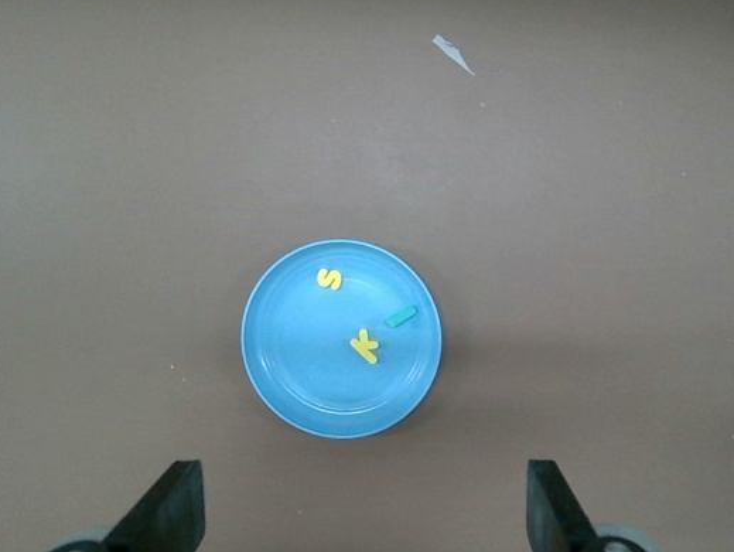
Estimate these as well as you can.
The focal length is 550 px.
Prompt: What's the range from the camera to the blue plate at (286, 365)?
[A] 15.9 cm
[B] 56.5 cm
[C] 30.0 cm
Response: [B]

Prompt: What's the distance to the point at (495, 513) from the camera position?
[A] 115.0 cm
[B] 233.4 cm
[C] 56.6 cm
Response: [C]

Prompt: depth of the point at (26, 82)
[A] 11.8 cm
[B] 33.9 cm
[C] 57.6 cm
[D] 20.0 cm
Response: [C]

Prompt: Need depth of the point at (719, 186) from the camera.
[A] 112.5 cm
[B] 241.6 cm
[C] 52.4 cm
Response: [C]

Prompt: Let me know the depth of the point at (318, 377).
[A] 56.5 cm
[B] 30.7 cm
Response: [A]

